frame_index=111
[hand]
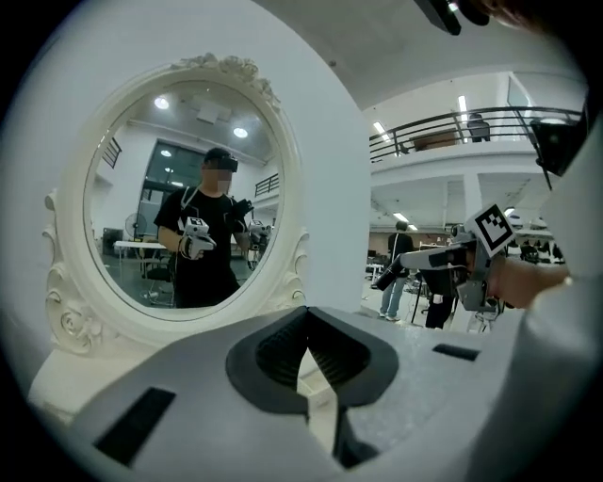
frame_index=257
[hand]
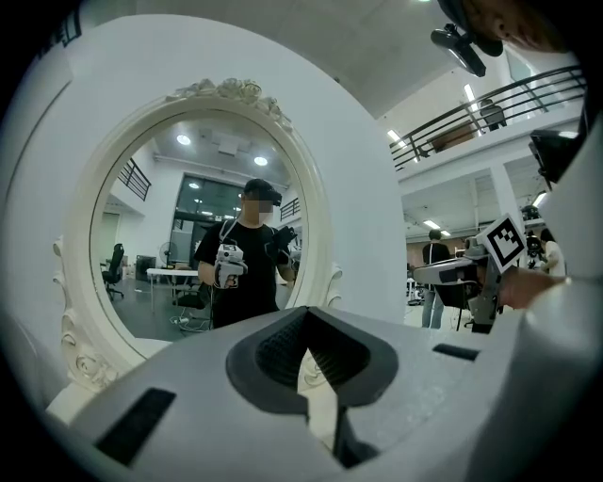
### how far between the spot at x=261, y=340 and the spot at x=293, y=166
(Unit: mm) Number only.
342

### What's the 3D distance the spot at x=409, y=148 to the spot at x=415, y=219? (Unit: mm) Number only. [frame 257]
2408

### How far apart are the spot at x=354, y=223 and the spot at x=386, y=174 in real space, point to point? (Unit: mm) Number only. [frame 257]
428

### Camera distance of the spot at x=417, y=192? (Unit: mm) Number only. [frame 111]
2689

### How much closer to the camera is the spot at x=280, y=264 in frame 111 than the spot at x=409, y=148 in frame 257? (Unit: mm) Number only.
1928

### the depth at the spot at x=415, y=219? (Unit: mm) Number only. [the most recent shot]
3818

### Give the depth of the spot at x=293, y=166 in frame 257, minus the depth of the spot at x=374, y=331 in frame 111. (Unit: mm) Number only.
252

